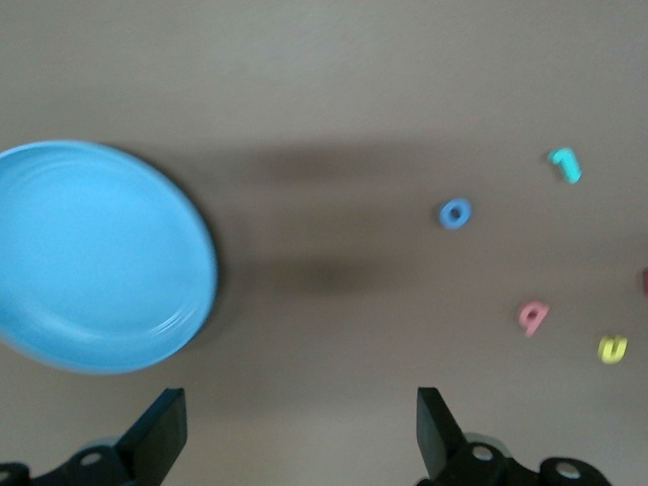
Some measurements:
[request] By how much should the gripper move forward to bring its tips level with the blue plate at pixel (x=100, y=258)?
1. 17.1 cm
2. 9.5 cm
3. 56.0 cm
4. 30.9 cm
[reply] 1.
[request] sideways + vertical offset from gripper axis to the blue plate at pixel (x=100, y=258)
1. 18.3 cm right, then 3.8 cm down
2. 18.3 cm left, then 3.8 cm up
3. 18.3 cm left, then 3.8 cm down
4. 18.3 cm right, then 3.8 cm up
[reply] 2.
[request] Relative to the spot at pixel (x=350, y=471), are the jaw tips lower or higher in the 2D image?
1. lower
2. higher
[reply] 2.
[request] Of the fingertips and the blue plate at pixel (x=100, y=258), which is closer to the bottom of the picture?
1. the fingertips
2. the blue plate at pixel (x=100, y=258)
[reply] 1.
